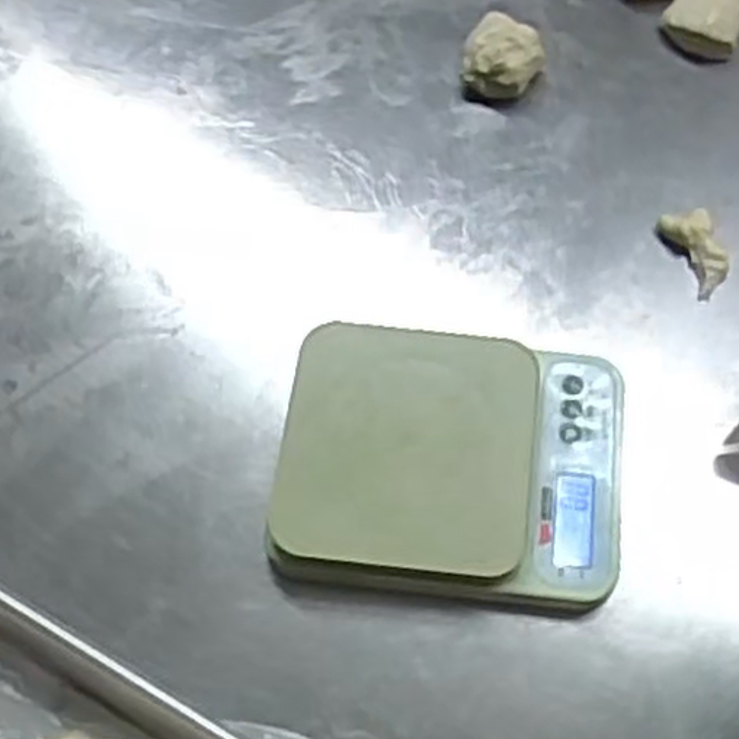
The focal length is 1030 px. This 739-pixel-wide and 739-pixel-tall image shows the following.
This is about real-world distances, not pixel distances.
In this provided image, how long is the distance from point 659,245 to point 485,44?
0.18 meters

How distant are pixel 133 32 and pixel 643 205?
39.2cm

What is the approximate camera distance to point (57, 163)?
70.4 cm

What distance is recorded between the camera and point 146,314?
0.66m

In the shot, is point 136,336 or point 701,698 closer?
point 701,698

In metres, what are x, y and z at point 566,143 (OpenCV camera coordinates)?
(0.133, -0.152, 0.675)

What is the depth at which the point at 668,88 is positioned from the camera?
2.259ft

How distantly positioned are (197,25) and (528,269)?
312 mm

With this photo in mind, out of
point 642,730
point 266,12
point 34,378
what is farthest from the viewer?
point 266,12

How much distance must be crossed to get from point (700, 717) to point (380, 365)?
0.841 ft

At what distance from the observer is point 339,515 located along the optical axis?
1.908ft

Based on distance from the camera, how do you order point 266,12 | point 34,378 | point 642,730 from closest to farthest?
1. point 642,730
2. point 34,378
3. point 266,12

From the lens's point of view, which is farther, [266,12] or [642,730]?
[266,12]

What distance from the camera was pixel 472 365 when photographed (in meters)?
0.61

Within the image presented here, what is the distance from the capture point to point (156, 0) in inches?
30.21

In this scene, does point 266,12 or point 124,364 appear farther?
point 266,12

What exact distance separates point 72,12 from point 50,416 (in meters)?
0.32

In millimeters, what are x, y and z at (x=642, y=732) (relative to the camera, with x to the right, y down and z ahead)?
(138, 182, 515)

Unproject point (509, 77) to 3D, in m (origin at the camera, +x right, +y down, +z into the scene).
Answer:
(0.097, -0.200, 0.691)

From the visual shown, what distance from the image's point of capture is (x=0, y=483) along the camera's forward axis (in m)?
0.61

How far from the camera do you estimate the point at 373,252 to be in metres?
0.67

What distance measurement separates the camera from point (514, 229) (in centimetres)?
65.6

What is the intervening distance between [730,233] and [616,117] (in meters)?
0.12
